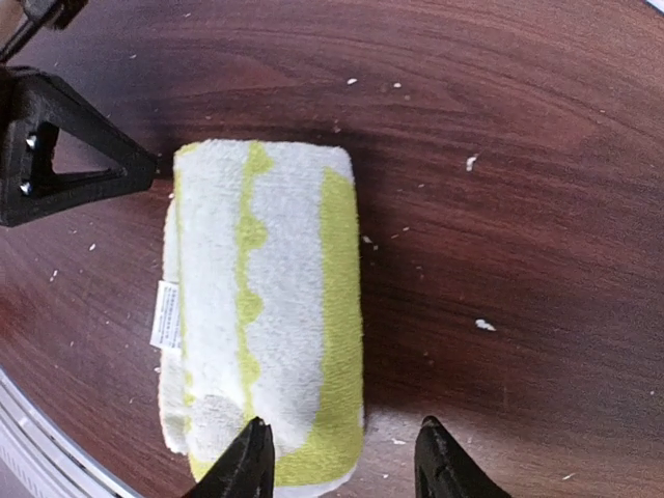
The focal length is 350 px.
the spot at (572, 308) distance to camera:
0.127m
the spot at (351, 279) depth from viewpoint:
0.120m
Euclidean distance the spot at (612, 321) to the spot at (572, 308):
0.023m
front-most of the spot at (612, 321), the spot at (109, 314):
the spot at (612, 321)
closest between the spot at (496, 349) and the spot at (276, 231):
the spot at (276, 231)
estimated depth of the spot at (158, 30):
0.187m
